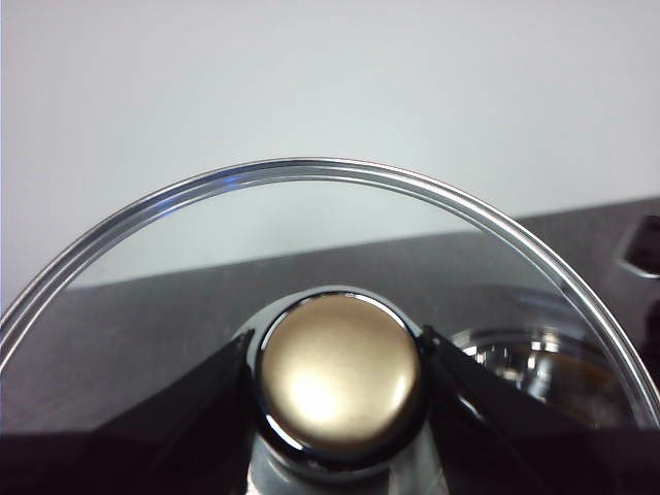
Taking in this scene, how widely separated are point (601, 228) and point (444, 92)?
40.6 cm

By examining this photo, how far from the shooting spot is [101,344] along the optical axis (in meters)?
0.720

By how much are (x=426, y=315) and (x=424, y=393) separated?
0.627 meters

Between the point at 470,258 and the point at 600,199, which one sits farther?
the point at 600,199

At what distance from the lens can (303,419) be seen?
9.4 cm

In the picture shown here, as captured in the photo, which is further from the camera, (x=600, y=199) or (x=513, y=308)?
(x=600, y=199)

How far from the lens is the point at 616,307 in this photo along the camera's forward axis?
700mm

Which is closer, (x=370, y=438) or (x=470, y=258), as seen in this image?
(x=370, y=438)

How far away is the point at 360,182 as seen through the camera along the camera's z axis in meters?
0.209

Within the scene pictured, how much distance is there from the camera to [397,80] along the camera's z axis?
76.1 centimetres

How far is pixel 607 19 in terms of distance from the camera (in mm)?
768

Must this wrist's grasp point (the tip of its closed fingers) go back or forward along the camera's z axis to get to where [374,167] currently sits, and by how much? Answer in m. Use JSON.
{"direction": "forward", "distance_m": 0.064}

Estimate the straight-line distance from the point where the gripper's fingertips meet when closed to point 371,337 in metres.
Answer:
0.032

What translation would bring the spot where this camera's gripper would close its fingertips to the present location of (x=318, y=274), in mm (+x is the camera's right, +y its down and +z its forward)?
(-35, 20, 695)

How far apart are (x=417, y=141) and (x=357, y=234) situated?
0.677ft

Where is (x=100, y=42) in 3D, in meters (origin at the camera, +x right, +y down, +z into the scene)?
(-0.337, -0.292, 0.668)

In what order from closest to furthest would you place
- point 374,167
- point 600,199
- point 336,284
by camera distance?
point 374,167
point 336,284
point 600,199

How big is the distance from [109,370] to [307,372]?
0.673 metres

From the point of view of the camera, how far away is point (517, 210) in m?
0.928

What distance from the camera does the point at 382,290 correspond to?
2.537ft

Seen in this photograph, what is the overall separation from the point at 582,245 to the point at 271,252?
22.29 inches

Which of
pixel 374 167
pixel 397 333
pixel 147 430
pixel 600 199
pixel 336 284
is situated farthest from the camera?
pixel 600 199

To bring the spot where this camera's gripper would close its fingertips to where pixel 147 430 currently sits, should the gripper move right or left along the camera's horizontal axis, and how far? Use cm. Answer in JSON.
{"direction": "left", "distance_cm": 3.2}

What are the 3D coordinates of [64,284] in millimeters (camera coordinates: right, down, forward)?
(-99, 13, 170)

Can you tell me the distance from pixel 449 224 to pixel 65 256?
822mm

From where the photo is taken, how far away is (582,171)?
2.991 feet

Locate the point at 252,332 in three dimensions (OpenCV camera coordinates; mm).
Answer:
(-23, 23, 125)
